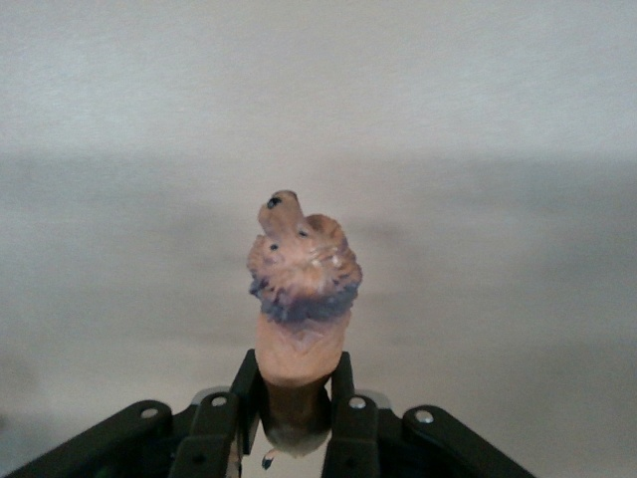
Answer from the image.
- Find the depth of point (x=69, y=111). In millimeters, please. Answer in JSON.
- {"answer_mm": 217}
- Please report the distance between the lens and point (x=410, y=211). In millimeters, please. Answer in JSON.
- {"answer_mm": 235}
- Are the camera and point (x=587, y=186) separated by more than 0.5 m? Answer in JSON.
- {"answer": false}
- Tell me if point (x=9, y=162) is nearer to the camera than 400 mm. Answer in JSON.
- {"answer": true}
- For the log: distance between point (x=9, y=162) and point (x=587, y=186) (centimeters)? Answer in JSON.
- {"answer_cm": 34.5}
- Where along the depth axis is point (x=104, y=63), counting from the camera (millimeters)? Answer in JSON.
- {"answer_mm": 210}
